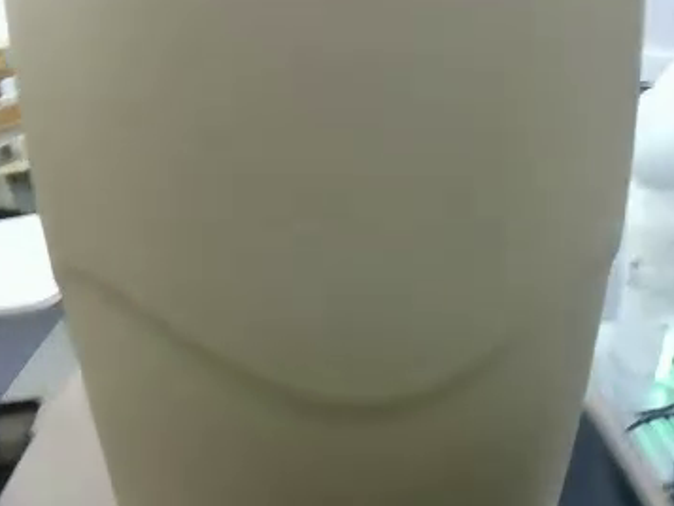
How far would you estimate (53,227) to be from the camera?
67mm

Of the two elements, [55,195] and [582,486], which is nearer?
[55,195]

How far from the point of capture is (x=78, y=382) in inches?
30.29

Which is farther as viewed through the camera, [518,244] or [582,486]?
[582,486]

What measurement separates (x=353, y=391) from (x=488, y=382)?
0.045 feet

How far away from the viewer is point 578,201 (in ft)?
0.206

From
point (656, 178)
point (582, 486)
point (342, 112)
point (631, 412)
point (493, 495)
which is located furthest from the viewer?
point (631, 412)

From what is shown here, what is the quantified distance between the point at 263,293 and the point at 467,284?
18mm

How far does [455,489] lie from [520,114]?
0.040 metres

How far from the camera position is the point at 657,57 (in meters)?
2.083

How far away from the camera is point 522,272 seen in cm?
6.2

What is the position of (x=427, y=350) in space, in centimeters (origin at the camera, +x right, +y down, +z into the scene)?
(0.8, 0.9, 6.2)

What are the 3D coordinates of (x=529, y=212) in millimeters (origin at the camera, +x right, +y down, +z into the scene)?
(17, -4, 60)

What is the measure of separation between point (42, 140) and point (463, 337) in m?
0.045

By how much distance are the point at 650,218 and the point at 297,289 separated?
34.51 inches

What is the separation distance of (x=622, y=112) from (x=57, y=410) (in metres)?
0.755

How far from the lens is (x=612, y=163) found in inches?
2.56

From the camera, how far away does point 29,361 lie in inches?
108.48

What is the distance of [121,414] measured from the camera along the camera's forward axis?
7.1 centimetres

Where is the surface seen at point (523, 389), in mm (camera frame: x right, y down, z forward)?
(20, 14, 69)

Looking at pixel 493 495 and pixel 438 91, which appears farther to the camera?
pixel 493 495

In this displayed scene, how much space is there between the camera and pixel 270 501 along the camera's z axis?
0.224 ft

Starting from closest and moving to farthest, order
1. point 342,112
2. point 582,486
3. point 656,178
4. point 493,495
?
point 342,112 → point 493,495 → point 582,486 → point 656,178
